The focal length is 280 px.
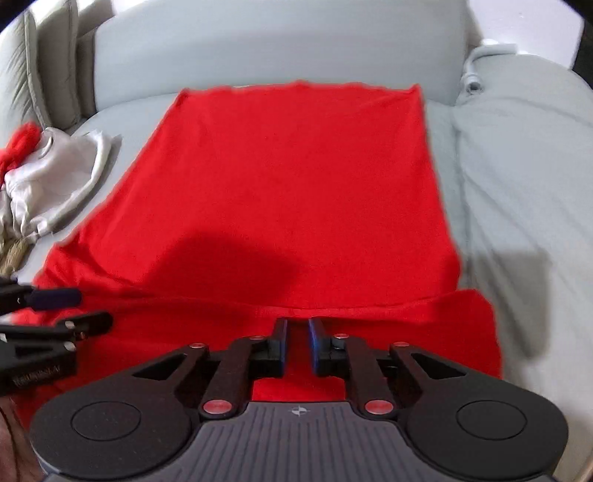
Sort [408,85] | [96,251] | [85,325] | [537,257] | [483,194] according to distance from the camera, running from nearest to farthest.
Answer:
[85,325] → [537,257] → [96,251] → [483,194] → [408,85]

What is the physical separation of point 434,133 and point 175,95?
0.475 m

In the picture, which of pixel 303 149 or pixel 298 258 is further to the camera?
pixel 303 149

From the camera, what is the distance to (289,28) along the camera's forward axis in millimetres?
353

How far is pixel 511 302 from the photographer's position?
18.2 cm

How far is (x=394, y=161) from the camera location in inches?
10.38

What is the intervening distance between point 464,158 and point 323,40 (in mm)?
303

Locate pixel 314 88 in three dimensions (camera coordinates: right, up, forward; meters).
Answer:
(0.021, 0.265, 0.365)

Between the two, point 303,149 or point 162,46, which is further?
point 162,46

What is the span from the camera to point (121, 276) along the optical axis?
0.645 feet

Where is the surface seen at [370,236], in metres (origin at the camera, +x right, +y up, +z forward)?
(0.055, 0.019, 0.215)

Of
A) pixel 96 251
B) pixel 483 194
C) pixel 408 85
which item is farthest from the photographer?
pixel 408 85

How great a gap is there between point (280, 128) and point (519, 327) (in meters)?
0.324

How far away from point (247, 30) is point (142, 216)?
1.309 feet

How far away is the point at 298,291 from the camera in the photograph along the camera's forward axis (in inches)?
7.54

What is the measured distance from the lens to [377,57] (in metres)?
0.355

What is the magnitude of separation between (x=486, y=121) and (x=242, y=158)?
0.331m

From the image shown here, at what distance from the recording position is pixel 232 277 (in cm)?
19.9

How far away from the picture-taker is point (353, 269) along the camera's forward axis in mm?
199

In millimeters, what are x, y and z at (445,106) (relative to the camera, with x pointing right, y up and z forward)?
(235, 252, 355)

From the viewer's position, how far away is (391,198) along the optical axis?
0.776 ft

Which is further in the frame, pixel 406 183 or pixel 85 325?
pixel 406 183
